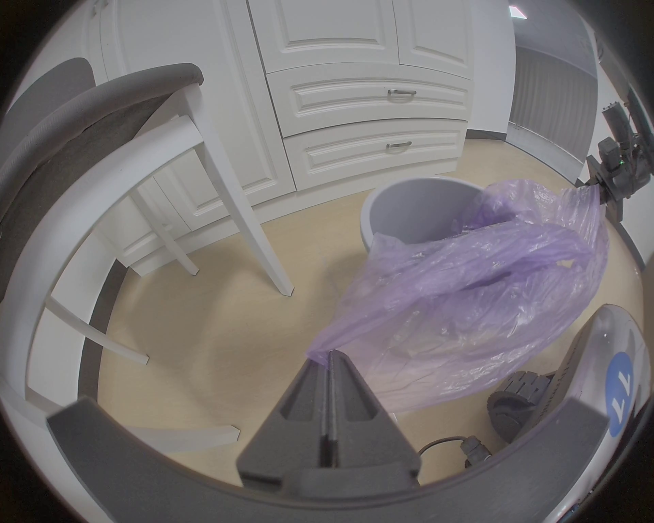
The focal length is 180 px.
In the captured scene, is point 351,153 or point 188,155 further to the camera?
point 351,153

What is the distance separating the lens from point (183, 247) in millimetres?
564

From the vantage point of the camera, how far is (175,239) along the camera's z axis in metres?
0.520

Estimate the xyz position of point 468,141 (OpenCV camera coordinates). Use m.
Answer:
(1.242, -1.053, 1.086)

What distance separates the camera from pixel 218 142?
0.168 meters

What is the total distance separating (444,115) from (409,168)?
261 mm

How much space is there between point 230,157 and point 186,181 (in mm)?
154

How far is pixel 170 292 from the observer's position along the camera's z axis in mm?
478

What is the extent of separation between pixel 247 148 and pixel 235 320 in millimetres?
462

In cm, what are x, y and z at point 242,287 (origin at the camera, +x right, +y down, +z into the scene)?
(-23.0, 7.0, 45.0)

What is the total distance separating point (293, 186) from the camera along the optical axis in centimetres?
55.4

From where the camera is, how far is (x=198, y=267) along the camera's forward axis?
0.532 meters

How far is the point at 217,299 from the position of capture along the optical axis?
435 mm

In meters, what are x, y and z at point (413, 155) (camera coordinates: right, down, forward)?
(0.342, -0.421, 0.588)

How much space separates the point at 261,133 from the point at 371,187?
1.454 ft

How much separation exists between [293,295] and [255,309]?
0.331 feet

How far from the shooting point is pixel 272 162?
475 mm

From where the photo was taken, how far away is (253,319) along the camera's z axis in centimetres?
38.5

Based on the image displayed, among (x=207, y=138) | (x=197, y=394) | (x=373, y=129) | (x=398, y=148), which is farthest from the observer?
(x=398, y=148)

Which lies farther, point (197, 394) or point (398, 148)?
point (398, 148)

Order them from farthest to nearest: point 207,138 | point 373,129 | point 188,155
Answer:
point 373,129
point 188,155
point 207,138

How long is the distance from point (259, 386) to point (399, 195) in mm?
417

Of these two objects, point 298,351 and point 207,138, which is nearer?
point 207,138
